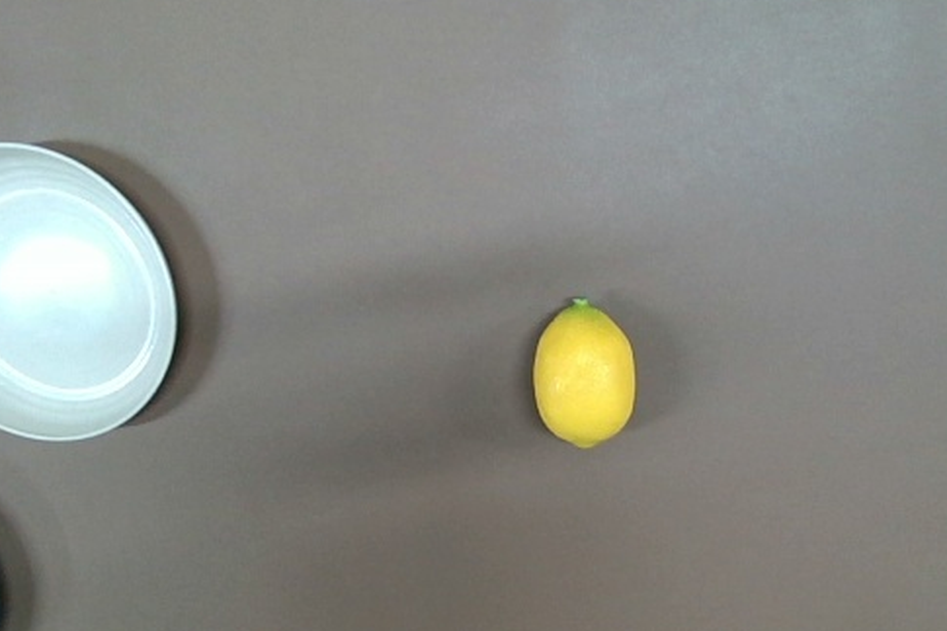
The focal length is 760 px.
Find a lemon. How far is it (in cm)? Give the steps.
Location: (584, 376)
Edge pixels: (584, 299), (584, 448)
Apparent size = 448 - 299 = 149 px
Actual size ≈ 9.0 cm
Depth = focal length × actual size / apparent size = 760 × 9.0 / 149 = 45.9 cm
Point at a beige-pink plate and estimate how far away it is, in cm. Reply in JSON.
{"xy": [36, 292], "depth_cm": 51.0}
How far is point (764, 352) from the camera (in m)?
0.486
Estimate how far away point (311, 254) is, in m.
0.494
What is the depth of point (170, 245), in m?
0.501
